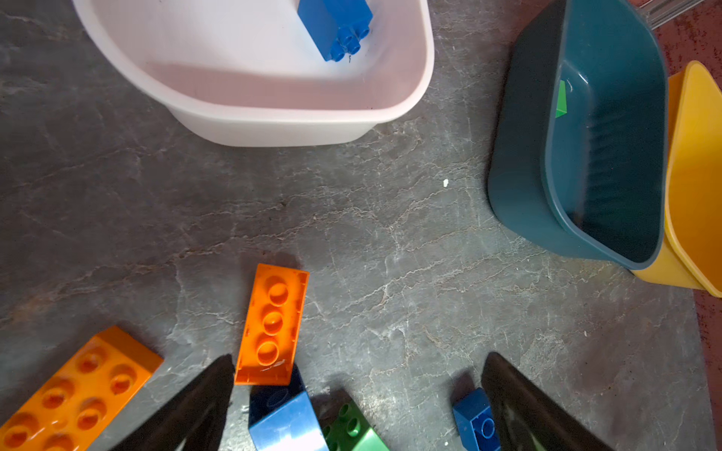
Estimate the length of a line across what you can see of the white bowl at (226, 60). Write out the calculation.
Actual size: about 14.5 cm
Edge pixels: (121, 73), (431, 73)
Apparent size = 431 - 121 = 310 px
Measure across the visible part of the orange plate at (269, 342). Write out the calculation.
Actual size: about 3.2 cm
Edge pixels: (245, 323), (298, 332)
Apparent size = sqrt((298 - 245)^2 + (332 - 323)^2) = 54 px
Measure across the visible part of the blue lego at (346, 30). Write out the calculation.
Actual size: about 4.6 cm
Edge pixels: (307, 30), (369, 30)
Apparent size = 369 - 307 = 62 px
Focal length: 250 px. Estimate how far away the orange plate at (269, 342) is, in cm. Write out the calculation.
Distance = focal length * actual size / apparent size = 250 * 3.2 / 54 = 14.8 cm
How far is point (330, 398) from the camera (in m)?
0.175
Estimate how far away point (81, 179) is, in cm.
13.8
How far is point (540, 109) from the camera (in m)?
0.203
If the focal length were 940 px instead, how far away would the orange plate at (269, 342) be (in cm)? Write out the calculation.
Distance = focal length * actual size / apparent size = 940 * 3.2 / 54 = 55.7 cm
